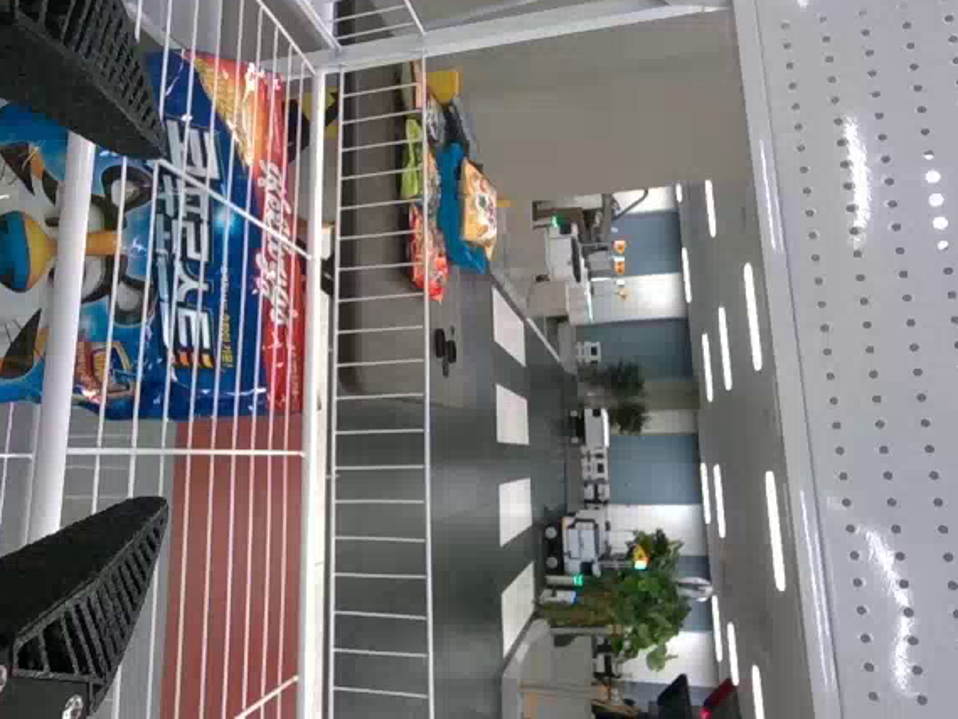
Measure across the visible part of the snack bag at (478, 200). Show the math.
Actual size: about 18.7 cm
Edges: (477, 168), (481, 245)
Size in pixels = sqrt((481 - 477)^2 + (245 - 168)^2) = 77 px
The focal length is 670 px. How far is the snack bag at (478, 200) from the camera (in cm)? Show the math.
Depth = focal length * actual size / size in pixels = 670 * 18.7 / 77 = 162.7 cm
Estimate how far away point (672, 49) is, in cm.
158.9
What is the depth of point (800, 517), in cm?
40.3
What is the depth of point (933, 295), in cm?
40.7
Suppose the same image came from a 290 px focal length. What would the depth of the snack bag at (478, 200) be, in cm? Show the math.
Depth = focal length * actual size / size in pixels = 290 * 18.7 / 77 = 70.4 cm
